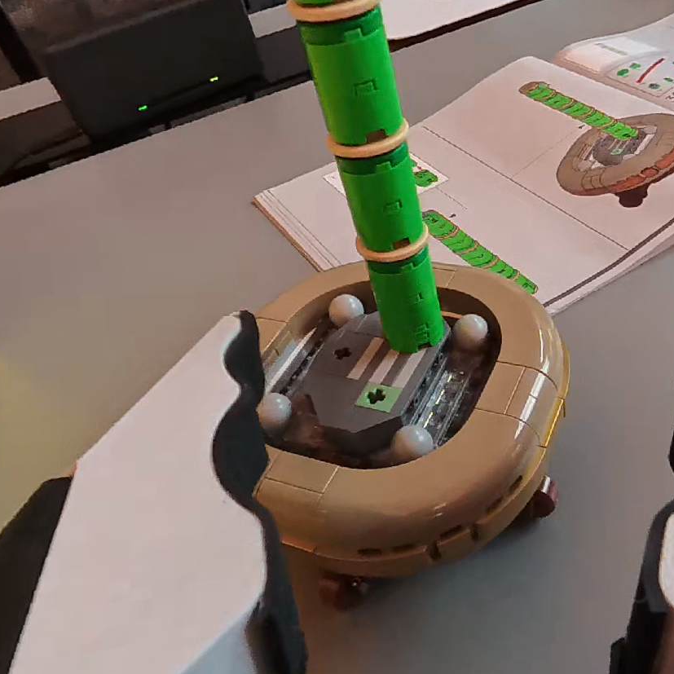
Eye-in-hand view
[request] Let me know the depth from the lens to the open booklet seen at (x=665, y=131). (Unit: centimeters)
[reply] Approximately 29.5 centimeters.
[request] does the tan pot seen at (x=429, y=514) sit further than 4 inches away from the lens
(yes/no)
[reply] Yes.
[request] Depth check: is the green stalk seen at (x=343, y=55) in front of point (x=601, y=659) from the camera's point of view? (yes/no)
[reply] Yes.
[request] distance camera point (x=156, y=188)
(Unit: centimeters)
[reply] Approximately 40.3 centimeters.
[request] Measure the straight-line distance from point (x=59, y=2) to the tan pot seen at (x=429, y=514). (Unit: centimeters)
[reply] Approximately 428.2 centimeters.
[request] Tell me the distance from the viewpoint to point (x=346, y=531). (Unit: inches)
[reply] Approximately 5.7 inches.
